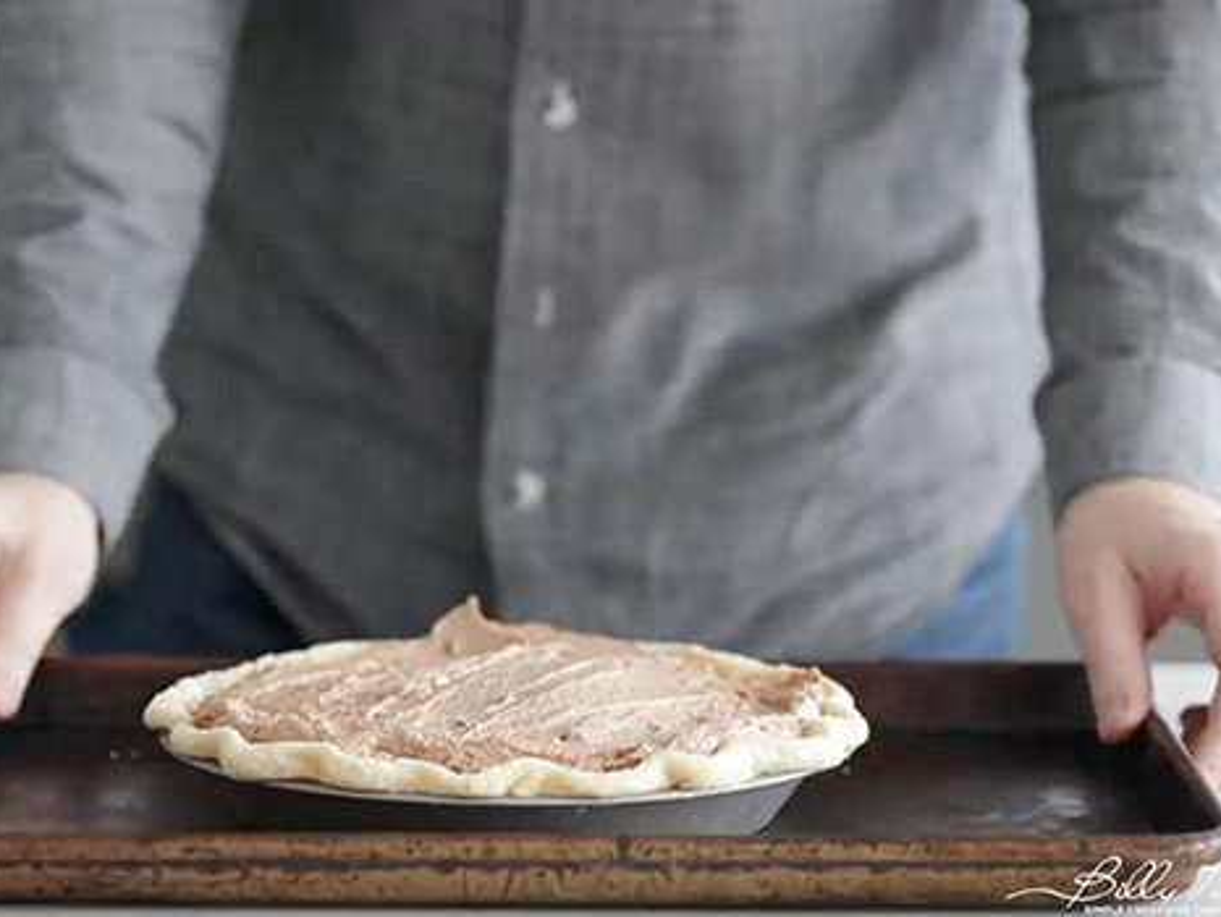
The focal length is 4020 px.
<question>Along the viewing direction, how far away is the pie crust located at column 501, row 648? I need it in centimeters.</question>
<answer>149.8 cm</answer>
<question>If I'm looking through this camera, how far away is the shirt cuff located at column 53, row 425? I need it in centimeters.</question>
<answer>159.3 cm</answer>
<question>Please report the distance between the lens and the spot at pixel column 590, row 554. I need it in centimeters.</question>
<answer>176.7 cm</answer>
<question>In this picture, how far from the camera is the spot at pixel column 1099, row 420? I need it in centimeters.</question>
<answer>158.3 cm</answer>
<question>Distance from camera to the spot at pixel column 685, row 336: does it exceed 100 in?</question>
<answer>nope</answer>
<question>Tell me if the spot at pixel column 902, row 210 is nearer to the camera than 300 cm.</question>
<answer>yep</answer>
